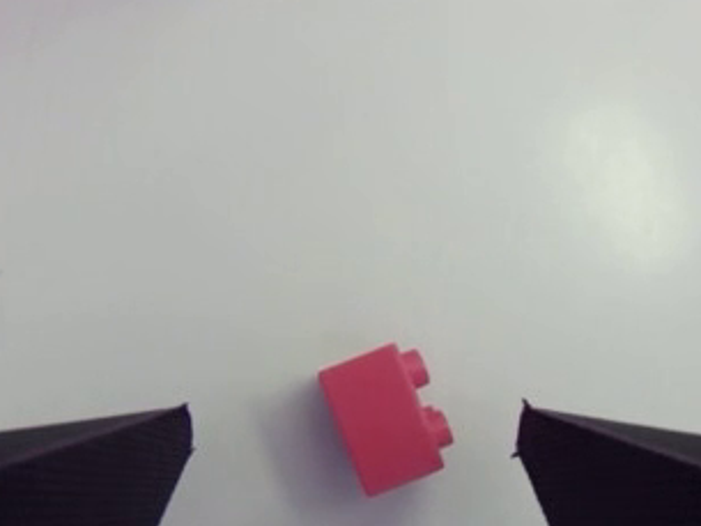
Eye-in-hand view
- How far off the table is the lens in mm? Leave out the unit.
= 149
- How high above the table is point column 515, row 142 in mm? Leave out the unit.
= 0
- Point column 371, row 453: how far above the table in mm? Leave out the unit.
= 33
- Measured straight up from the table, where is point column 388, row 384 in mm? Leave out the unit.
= 33
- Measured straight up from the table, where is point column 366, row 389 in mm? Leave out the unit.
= 33
